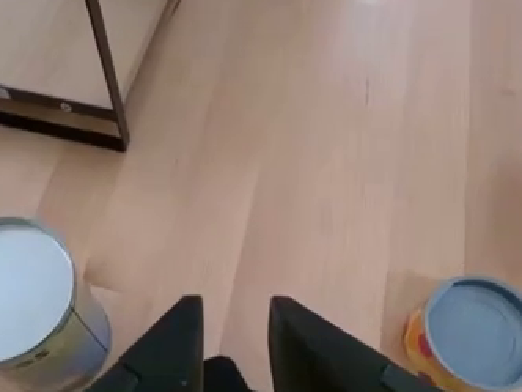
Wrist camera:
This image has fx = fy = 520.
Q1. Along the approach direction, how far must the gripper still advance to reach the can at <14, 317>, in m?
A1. Close to 0.099m.

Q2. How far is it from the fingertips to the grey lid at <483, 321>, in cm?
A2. About 23.2cm.

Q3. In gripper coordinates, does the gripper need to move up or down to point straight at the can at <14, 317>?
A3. For pointing at the can at <14, 317>, the required vertical shift in the end effector's frame is down.

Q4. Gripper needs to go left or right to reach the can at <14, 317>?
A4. Left!

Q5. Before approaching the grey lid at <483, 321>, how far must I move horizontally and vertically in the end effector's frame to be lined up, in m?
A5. It's 0.151m to the right and 0.086m down in the gripper's frame.

